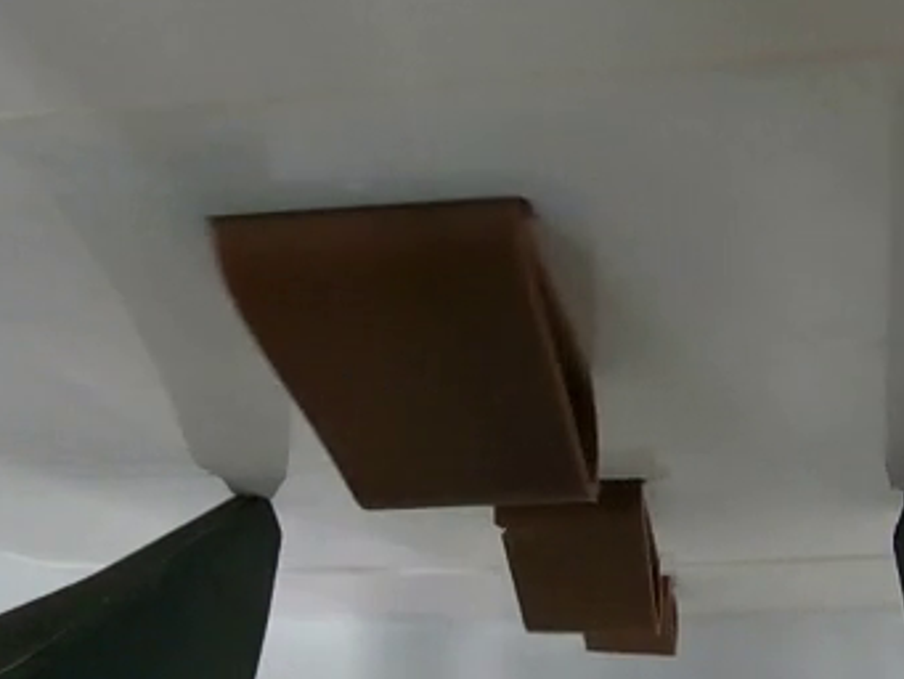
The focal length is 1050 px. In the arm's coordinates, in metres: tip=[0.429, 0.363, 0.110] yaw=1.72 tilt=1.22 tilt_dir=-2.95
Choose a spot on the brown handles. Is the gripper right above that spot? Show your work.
Brown handles: at (414, 354)
Going straight down, the gripper lands at: (585, 527)
Error right in the picture ≈ -0.005 m
Error up in the picture ≈ -0.001 m
Picture right, in the arm's axes = (cos(yaw), sin(yaw)) = (cos(1.72), sin(1.72)) = (-0.149, 0.989)
Picture up, in the arm's axes = (-sin(yaw), cos(yaw)) = (-0.989, -0.149)
Move = error right × picture right + error up × picture up = -0.005 × (-0.149, 0.989) + (-0.001) × (-0.989, -0.149) = (0.002, -0.005) m
Goal = tip + move = (0.429, 0.363) + (0.002, -0.005) = (0.431, 0.358) m
Distance to move = √(0.002² + (-0.005)²) = 0.005 m
Lined up (within 0.02 m)? 0.005 < 0.02, so yes
